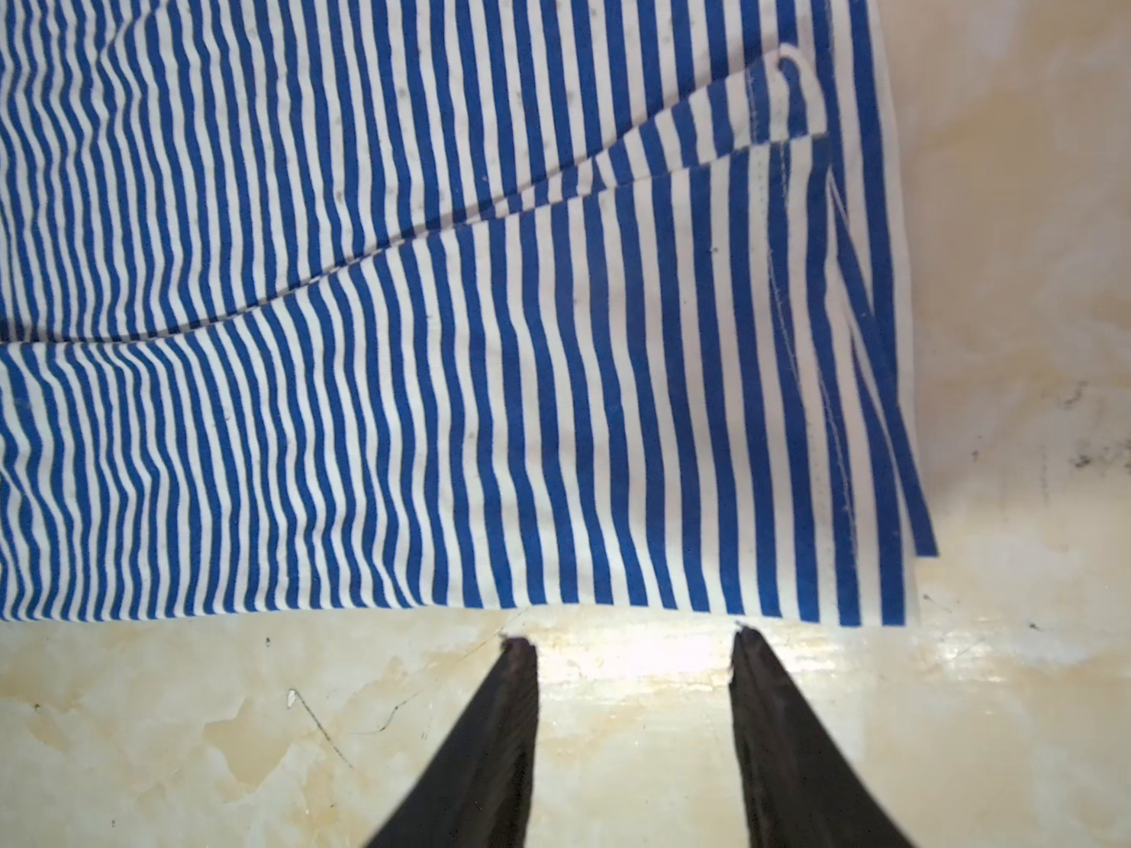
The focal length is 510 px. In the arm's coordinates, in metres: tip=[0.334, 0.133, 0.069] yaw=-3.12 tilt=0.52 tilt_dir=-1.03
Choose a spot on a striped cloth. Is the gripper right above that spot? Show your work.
Striped cloth: pixel (417, 299)
Where the gripper would land: (681, 554)
Offset right in the image ≈ -0.084 m
Offset up in the image ≈ 0.070 m
Image right, in the arm's axes = (cos(yaw), sin(yaw)) = (cos(-3.12), sin(-3.12)) = (-1.000, -0.022)
Image up, in the arm's axes = (-sin(yaw), cos(yaw)) = (0.022, -1.000)
Move = offset right × image right + offset up × image up = -0.084 × (-1.000, -0.022) + 0.070 × (0.022, -1.000) = (0.086, -0.068) m
Goal = tip + move = (0.334, 0.133) + (0.086, -0.068) = (0.420, 0.065) m
Distance to move = √(0.086² + (-0.068)²) = 0.110 m
Lined up (within 0.02 m)? 0.110 ≥ 0.02, so no
